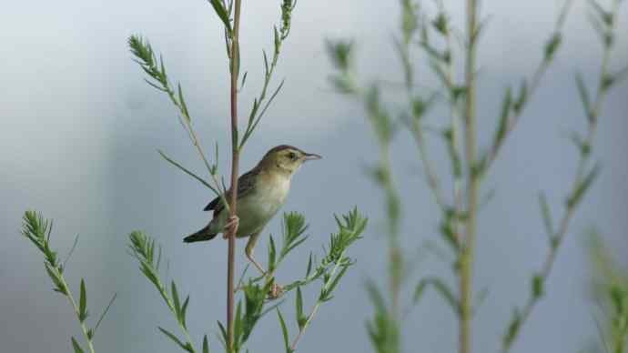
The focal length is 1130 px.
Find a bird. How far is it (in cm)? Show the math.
Location: (256, 197)
Endpoints: (197, 241), (299, 150)
Apparent size = sqrt((299 - 197)**2 + (241 - 150)**2) = 137 px
True size ~ 8.6 cm
Distance = focal length * true size / apparent size = 1130 * 8.6 / 137 = 70.9 cm
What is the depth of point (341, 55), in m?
0.28
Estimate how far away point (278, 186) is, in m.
0.72
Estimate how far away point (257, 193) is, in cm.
70.4
